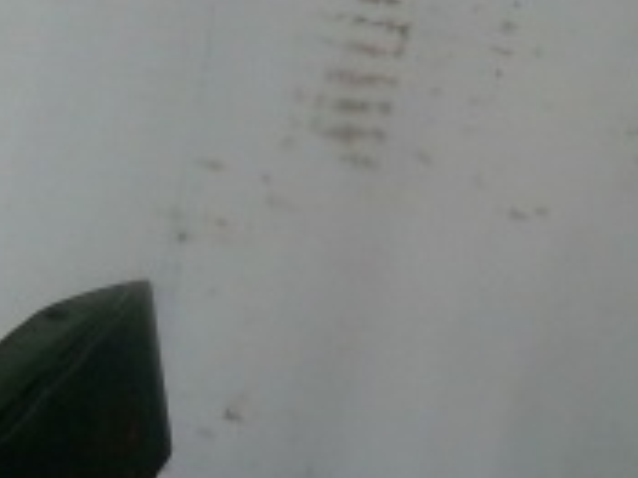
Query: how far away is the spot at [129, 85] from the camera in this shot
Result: 33.8 cm.
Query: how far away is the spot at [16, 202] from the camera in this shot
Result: 34.4 cm.
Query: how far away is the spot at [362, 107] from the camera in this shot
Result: 32.8 cm.
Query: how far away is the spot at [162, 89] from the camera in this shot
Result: 33.7 cm.
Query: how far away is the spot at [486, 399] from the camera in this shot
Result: 32.5 cm.
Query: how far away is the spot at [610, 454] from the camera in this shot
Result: 32.0 cm.
